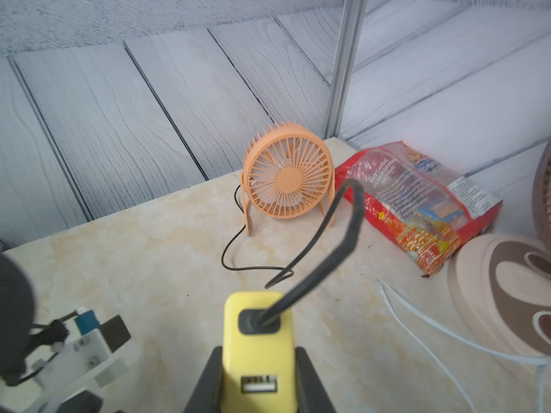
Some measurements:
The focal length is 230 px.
shallower of the point at x=468, y=330 and the yellow plug at x=257, y=343 ... the yellow plug at x=257, y=343
distance from the yellow plug at x=257, y=343 to the orange fan at x=287, y=176 ... 25.9 cm
distance from camera to the orange fan at x=287, y=176 ... 32.2 cm
viewer distance to the point at x=524, y=217 ... 36.6 cm
